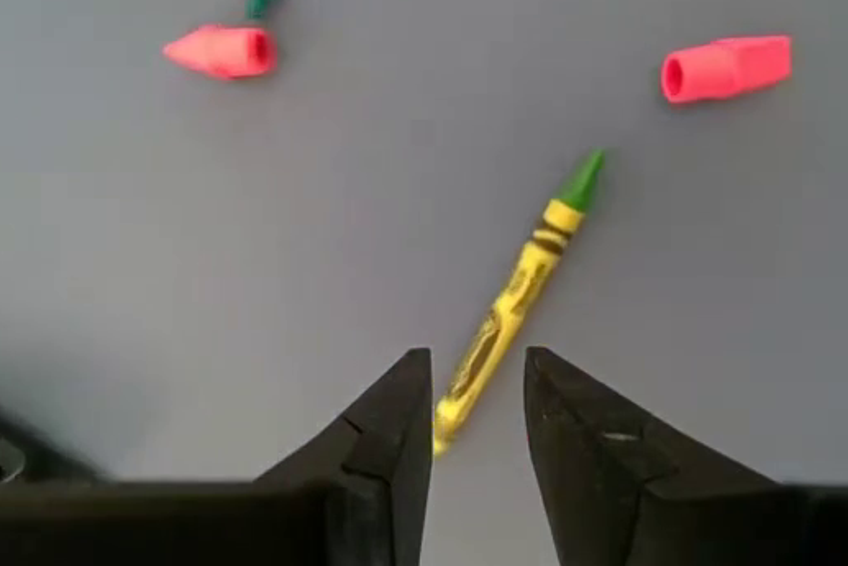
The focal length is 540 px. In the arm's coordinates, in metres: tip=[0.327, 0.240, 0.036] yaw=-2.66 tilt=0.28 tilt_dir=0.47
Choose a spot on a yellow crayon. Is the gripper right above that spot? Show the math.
Yellow crayon: at (563, 212)
Where the gripper would land: (507, 315)
Error right in the image ≈ 0.012 m
Error up in the image ≈ 0.027 m
Image right, in the arm's axes = (cos(yaw), sin(yaw)) = (cos(-2.66), sin(-2.66)) = (-0.886, -0.463)
Image up, in the arm's axes = (-sin(yaw), cos(yaw)) = (0.463, -0.886)
Move = error right * image right + error up * image up = 0.012 * (-0.886, -0.463) + 0.027 * (0.463, -0.886) = (0.002, -0.029) m
Target = tip + move = (0.327, 0.240) + (0.002, -0.029) = (0.329, 0.211) m
Distance to move = sqrt(0.002^2 + (-0.029)^2) = 0.029 m
Lined up (within 0.02 m)? 0.029 >= 0.02, so no
